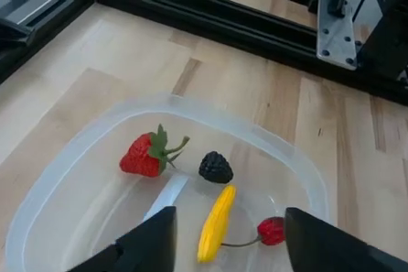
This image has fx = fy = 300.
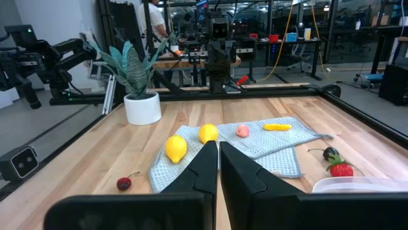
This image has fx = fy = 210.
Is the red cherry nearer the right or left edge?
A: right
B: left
B
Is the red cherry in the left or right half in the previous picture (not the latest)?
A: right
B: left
A
